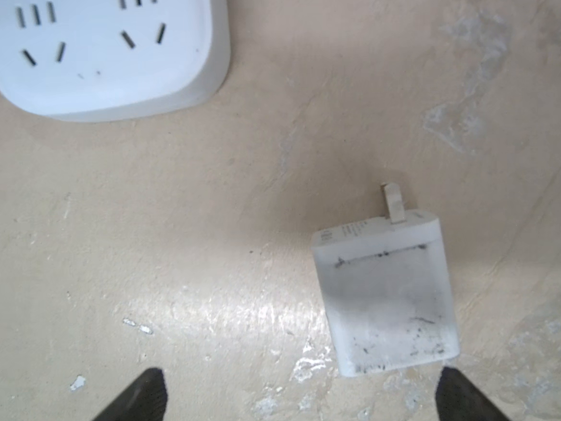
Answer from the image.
If a robot used the white plug at pixel [387, 291]'s position as its estimate of where the white power strip at pixel [96, 87] is, which way would that estimate be off in the image, left or right? Format: JSON
=> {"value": "right"}
If this photo were mirrored by mistake, on which side of the white power strip at pixel [96, 87] would the white plug at pixel [387, 291] appear, left or right? Format: JSON
=> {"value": "left"}
If you swept your eyes up from the bottom edge of the picture, which of the white power strip at pixel [96, 87] or the white plug at pixel [387, 291] would you come to first? Format: JSON
=> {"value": "the white plug"}
